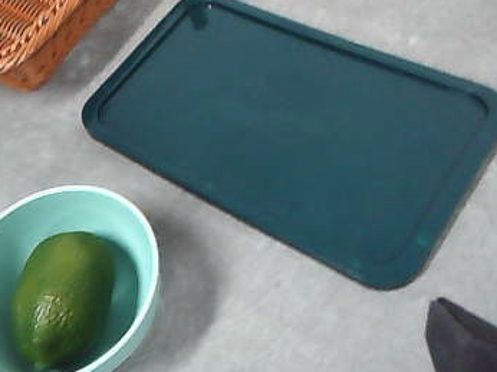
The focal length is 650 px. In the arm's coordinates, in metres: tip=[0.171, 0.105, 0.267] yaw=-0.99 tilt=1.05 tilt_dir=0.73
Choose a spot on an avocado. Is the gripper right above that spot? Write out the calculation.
Avocado: pixel (63, 298)
Where the gripper would land: below the image
Gap right in the image ~ -0.121 m
Gap up in the image ~ 0.109 m
Image right, in the arm's axes = (cos(yaw), sin(yaw)) = (cos(-0.99), sin(-0.99)) = (0.549, -0.836)
Image up, in the arm's axes = (-sin(yaw), cos(yaw)) = (0.836, 0.549)
Move = gap right * image right + gap up * image up = -0.121 * (0.549, -0.836) + 0.109 * (0.836, 0.549) = (0.025, 0.161) m
Goal = tip + move = (0.171, 0.105) + (0.025, 0.161) = (0.196, 0.266) m
Distance to move = sqrt(0.025**2 + 0.161**2) = 0.163 m
Lined up (within 0.02 m)? 0.163 >= 0.02, so no
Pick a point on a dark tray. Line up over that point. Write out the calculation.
Dark tray: pixel (299, 129)
Where the gripper would land: below the image
Gap right in the image ~ 0.019 m
Gap up in the image ~ 0.238 m
Image right, in the arm's axes = (cos(yaw), sin(yaw)) = (cos(-0.99), sin(-0.99)) = (0.549, -0.836)
Image up, in the arm's axes = (-sin(yaw), cos(yaw)) = (0.836, 0.549)
Move = gap right * image right + gap up * image up = 0.019 * (0.549, -0.836) + 0.238 * (0.836, 0.549) = (0.209, 0.115) m
Goal = tip + move = (0.171, 0.105) + (0.209, 0.115) = (0.380, 0.220) m
Distance to move = sqrt(0.209**2 + 0.115**2) = 0.239 m
Already lined up (within 0.02 m)? 0.239 >= 0.02, so no
